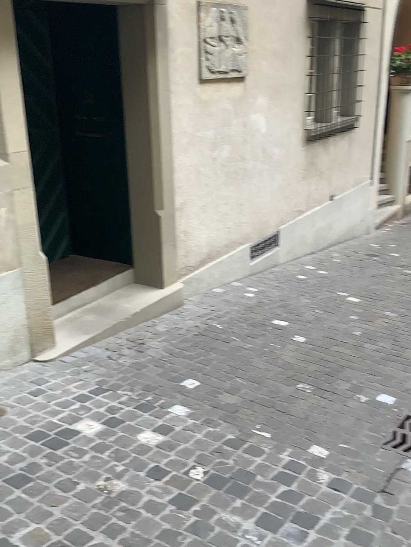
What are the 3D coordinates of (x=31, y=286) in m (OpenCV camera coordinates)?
(-1.06, 0.08, 3.79)

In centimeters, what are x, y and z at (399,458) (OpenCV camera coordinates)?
(95, 91, 304)

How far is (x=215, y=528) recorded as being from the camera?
7.87 ft

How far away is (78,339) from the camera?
416 centimetres

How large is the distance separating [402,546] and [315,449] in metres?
0.74

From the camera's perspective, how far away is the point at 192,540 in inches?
91.3

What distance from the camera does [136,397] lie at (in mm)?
3480

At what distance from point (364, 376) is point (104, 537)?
221 cm

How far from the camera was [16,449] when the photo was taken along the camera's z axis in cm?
285

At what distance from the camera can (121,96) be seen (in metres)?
4.81

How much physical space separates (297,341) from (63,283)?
186 centimetres

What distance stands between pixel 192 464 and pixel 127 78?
3.05 metres

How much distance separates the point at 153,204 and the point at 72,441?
2.32 meters

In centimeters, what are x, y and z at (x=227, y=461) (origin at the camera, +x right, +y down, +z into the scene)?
(10, 87, 289)

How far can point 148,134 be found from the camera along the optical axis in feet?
15.4

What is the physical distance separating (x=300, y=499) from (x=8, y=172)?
231 centimetres

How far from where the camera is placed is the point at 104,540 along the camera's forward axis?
229 cm

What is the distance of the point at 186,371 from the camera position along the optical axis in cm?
389
